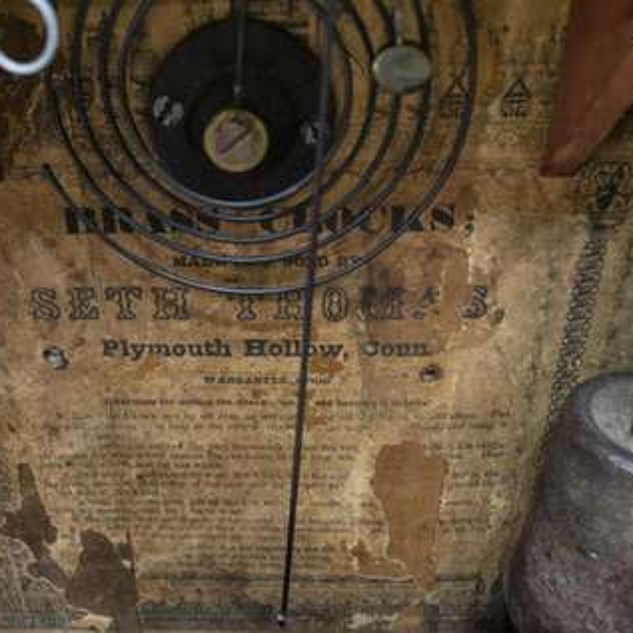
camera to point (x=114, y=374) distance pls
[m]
roughly 0.471 metres

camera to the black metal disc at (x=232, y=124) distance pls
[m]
roughly 0.387 metres

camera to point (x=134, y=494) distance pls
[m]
roughly 0.503 metres

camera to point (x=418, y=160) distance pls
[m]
roughly 0.419 metres

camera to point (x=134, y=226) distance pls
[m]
roughly 0.428 metres

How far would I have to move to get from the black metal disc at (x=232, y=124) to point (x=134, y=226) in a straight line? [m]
roughly 0.063 metres

